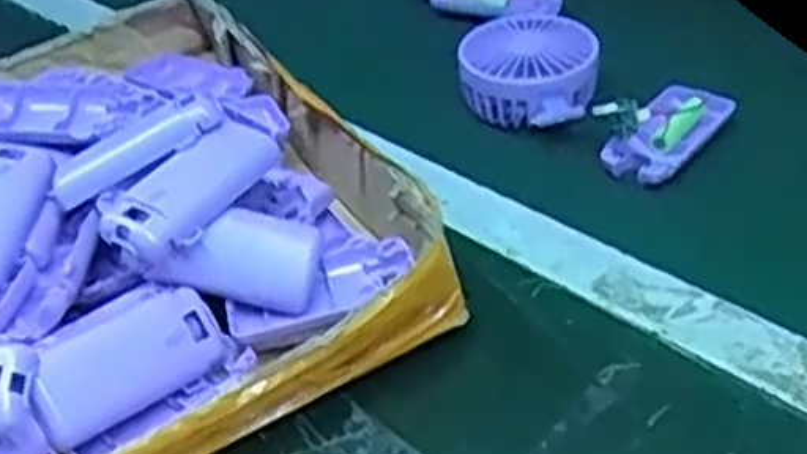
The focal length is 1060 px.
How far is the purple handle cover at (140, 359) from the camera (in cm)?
48.3
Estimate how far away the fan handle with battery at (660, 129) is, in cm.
63.6
